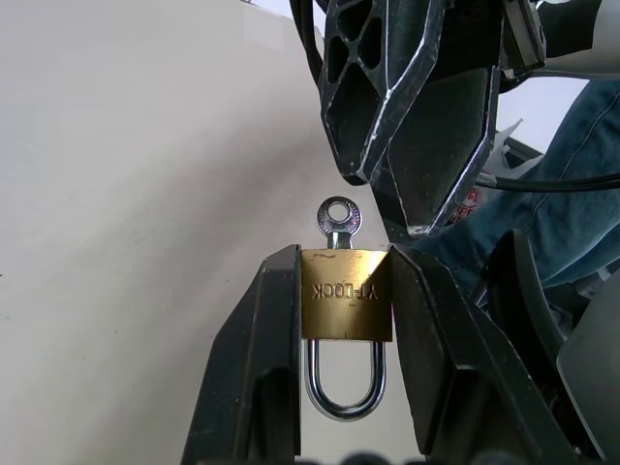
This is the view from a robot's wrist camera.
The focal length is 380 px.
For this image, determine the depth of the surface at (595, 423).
0.266 metres
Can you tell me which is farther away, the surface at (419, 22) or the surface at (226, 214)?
the surface at (226, 214)
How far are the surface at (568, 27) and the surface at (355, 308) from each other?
0.271 metres
